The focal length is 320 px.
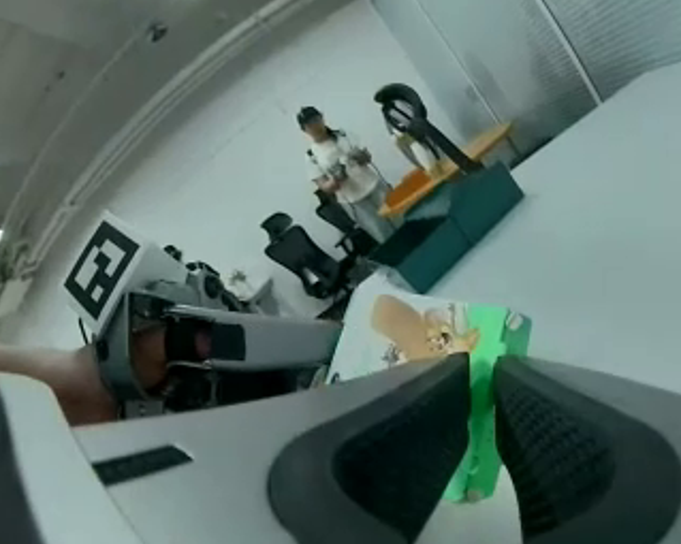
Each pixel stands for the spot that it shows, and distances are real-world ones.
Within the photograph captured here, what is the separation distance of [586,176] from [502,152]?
2.14 metres

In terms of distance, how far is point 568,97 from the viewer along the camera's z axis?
3.270 feet

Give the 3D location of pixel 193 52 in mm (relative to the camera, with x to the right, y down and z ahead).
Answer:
(-1876, -2305, 3317)

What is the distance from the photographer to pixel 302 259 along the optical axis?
335.7cm

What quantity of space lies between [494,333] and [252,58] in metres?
4.13

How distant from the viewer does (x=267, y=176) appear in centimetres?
370.9

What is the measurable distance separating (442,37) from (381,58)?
1452mm

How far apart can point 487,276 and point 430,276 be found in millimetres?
121

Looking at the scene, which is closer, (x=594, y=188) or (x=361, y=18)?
(x=594, y=188)

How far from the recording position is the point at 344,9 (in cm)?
296.2

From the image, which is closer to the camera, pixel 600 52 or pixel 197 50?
pixel 600 52

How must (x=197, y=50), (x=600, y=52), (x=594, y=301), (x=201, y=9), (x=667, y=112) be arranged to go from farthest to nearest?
(x=197, y=50)
(x=201, y=9)
(x=600, y=52)
(x=667, y=112)
(x=594, y=301)

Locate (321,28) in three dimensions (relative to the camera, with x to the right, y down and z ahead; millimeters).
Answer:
(-420, -2596, 3083)

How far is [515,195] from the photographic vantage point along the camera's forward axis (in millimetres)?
495

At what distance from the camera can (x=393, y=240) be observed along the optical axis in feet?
2.42

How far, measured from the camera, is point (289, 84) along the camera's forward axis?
131.77 inches

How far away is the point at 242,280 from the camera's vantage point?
392.9cm

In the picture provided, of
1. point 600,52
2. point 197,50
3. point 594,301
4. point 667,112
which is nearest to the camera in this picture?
point 594,301

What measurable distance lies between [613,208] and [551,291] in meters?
0.14

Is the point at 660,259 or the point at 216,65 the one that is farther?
the point at 216,65

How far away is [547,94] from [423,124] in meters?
0.87

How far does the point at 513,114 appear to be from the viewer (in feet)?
5.33

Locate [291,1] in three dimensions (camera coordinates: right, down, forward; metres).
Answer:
(-0.716, -2.547, 2.653)
